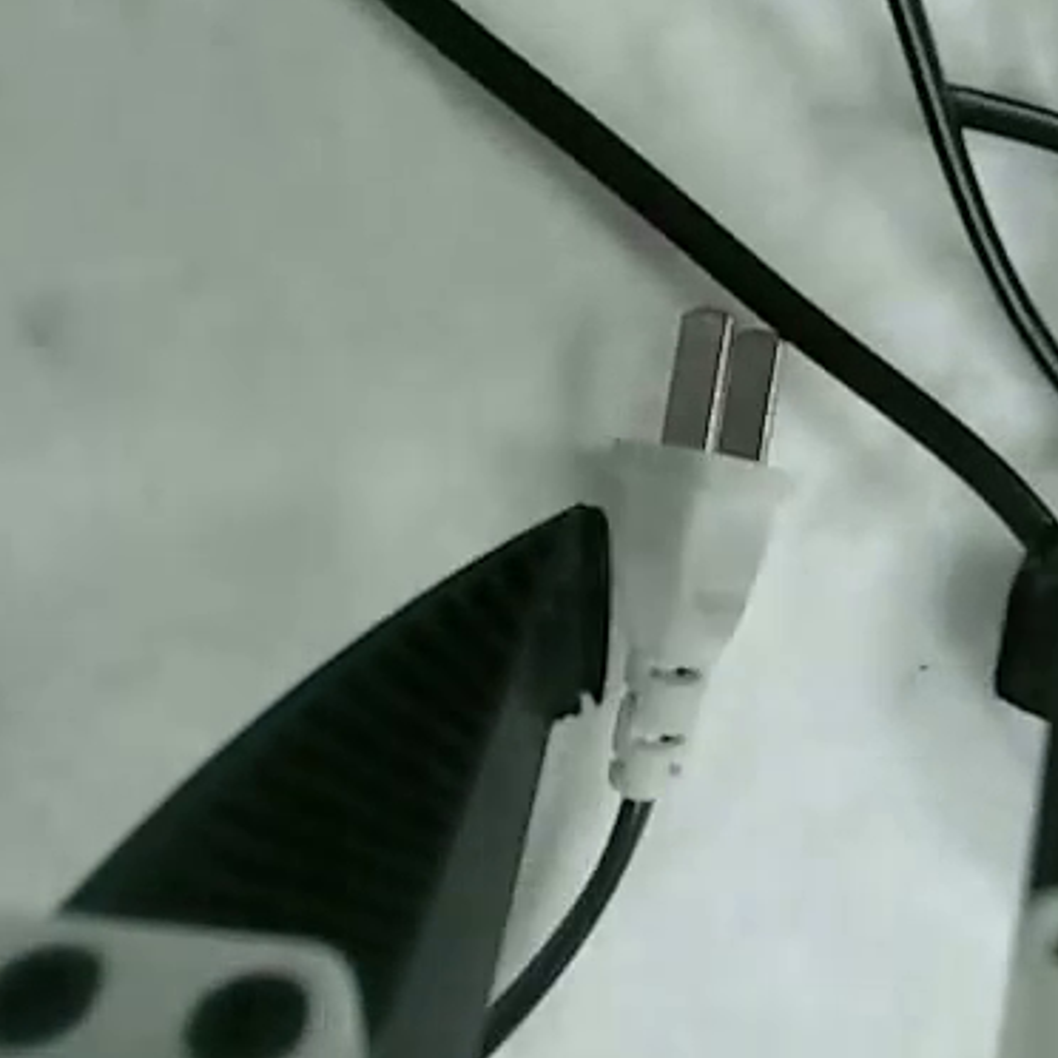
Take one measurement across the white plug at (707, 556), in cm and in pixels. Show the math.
True size ≈ 1.5 cm
Edges: (615, 556), (763, 556)
Size in the image = 763 - 615 = 148 px
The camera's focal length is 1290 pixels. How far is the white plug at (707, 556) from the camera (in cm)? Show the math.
Depth = focal length * true size / size in the image = 1290 * 1.5 / 148 = 13.1 cm
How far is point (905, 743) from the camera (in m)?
0.16
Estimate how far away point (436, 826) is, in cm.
9.2
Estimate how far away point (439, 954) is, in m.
0.09
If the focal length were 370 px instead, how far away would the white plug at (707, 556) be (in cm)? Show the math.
Depth = focal length * true size / size in the image = 370 * 1.5 / 148 = 3.8 cm
